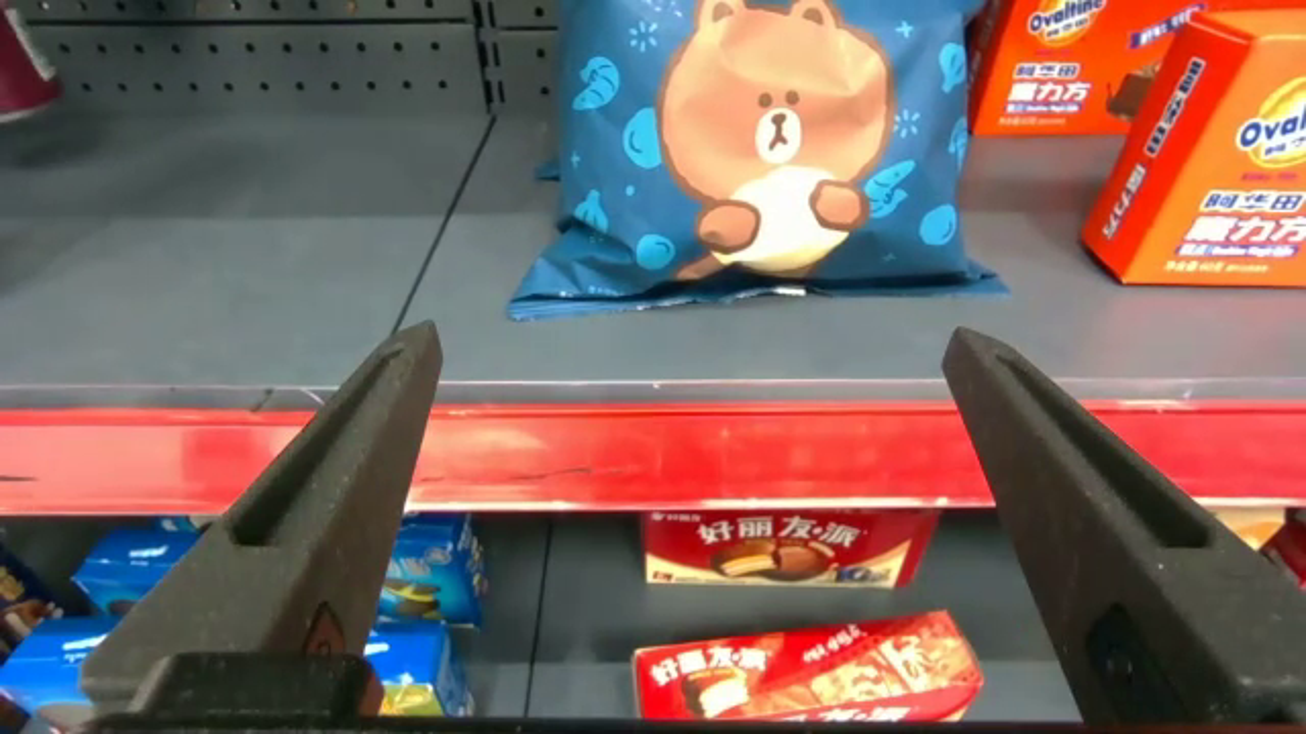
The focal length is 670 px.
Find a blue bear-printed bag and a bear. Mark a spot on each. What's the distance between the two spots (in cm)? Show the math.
Blue bear-printed bag: at (764, 139), depth ≈ 23.6 cm
Bear: at (778, 82), depth ≈ 23.0 cm
Difference in the image plane ≈ 1.9 cm
Depth difference = 23.6 − 23.0 = 0.6 cm
Total distance = √(difference in the image plane² + depth difference²) = √(1.9² + 0.6²) = 2.0 cm
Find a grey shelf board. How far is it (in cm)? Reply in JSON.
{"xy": [609, 614], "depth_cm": 54.8}
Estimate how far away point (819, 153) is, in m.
0.238
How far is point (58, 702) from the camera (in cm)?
43.3
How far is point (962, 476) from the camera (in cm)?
24.2
